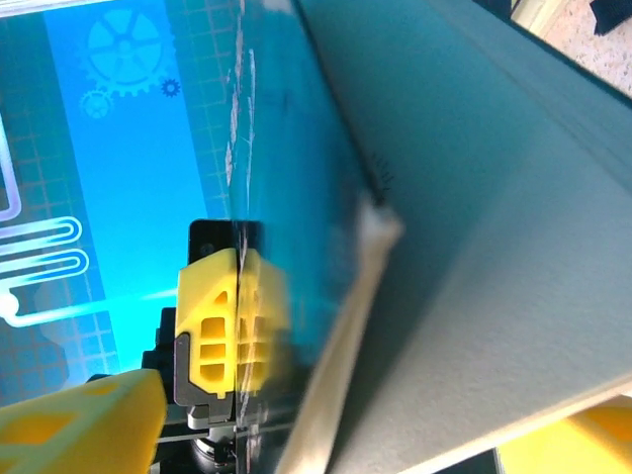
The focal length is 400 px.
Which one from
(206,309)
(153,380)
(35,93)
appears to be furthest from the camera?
(35,93)

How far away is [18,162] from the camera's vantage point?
2.058ft

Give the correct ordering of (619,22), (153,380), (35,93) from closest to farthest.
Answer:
(153,380) → (619,22) → (35,93)

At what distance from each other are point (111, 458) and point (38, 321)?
2.313 ft

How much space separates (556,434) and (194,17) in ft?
2.40

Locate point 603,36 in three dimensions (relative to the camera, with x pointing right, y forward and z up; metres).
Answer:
(0.221, 0.302, 0.154)

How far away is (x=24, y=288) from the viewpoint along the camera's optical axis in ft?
2.08

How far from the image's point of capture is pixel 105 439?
7.0 centimetres

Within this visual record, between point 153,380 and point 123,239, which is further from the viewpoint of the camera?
point 123,239

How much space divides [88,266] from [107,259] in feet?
0.11

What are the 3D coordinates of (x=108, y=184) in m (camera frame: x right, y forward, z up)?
(-0.334, 0.638, 0.085)

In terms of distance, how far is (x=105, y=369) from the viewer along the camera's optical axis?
25.44 inches

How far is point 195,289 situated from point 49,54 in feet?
2.21

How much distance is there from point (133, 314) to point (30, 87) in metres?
0.40

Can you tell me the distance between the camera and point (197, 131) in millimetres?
647

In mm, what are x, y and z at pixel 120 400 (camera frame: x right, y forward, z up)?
(-37, 75, -31)

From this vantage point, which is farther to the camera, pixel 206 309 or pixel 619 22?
pixel 619 22

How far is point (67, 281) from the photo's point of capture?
2.091 ft

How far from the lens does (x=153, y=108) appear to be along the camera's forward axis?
0.64 metres

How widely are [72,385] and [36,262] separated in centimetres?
20.9

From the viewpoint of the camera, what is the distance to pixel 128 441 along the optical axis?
0.256 ft

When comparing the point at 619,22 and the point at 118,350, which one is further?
the point at 118,350

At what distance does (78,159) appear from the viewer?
0.63 meters
